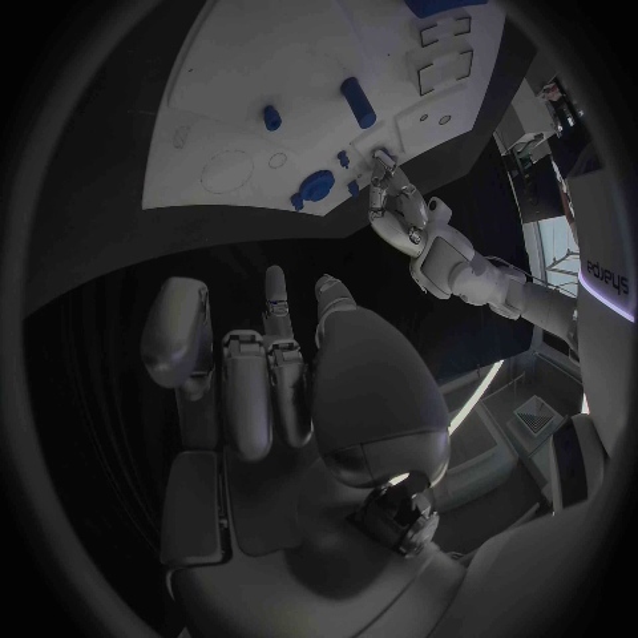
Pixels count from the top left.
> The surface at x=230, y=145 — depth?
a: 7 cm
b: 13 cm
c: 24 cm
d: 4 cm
b
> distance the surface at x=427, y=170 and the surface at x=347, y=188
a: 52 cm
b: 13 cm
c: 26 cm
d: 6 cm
c
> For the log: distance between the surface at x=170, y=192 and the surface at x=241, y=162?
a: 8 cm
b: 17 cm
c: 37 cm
a
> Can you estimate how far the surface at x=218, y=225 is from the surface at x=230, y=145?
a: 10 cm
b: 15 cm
b
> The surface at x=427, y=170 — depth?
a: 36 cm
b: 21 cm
a
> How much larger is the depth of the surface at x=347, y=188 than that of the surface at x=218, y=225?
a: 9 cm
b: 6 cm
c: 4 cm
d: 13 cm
a
